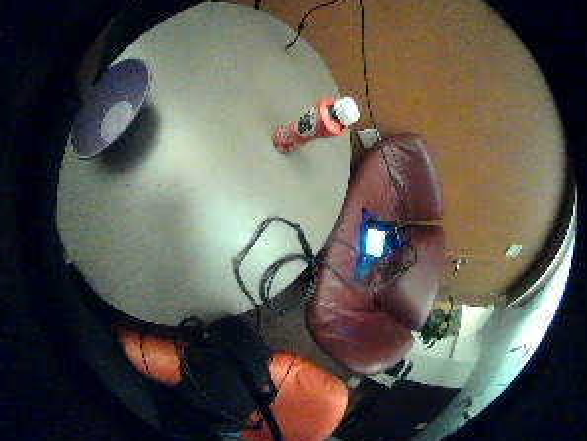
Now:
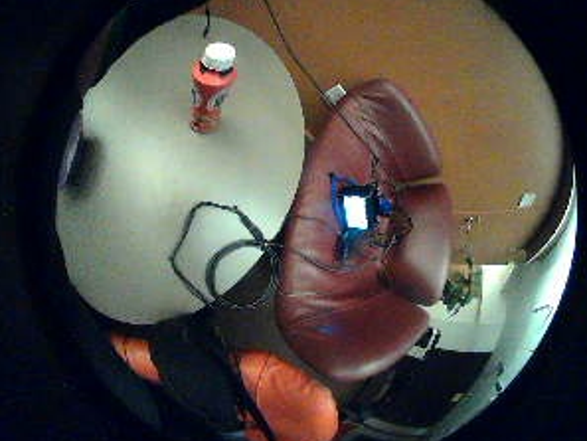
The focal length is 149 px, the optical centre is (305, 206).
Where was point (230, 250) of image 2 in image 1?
[286, 261]
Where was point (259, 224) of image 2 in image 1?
[311, 242]
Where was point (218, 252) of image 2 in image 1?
[276, 261]
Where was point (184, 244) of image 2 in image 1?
[251, 250]
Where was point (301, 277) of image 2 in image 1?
[331, 290]
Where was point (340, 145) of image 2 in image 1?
[373, 184]
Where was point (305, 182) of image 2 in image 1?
[345, 212]
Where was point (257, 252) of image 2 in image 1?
[304, 265]
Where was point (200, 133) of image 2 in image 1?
[281, 153]
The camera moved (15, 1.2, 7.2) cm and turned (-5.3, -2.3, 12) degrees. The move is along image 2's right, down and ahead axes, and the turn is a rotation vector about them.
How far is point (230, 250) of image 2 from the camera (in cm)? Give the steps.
Same point in image 1: (286, 261)
Lens distortion: too large to triangulate
Estimated depth ≈ 28.3 cm
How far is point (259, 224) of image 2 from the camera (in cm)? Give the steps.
Same point in image 1: (311, 242)
Lens distortion: small
Corrected for the turn = (311, 242) rotated by (5.3, 2.3, -12) degrees = (323, 225)
Parallax in x = 323 - 259 = 64 px
Pixels from centre = 323 - 305 = 18 px
Depth = (focal length × move right - pixels from centre × move ahead) / parallax = (149 × 15 - 18 × 7.2) / 64 = (2235 - 129.6) / 64 = 2105.4 / 64 = 32.9 cm
